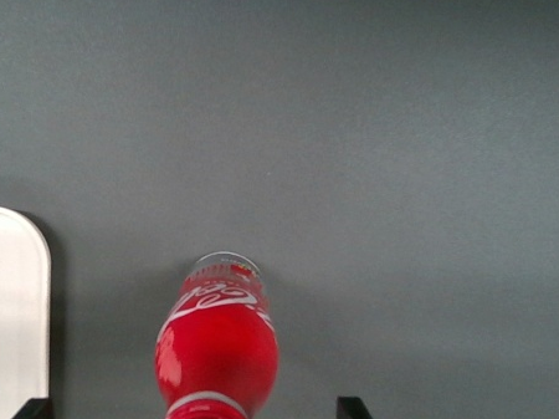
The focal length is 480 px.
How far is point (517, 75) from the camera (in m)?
0.28
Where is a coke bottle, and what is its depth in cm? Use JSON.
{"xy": [216, 358], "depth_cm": 17.2}
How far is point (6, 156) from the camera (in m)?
0.28
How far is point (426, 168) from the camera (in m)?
0.28
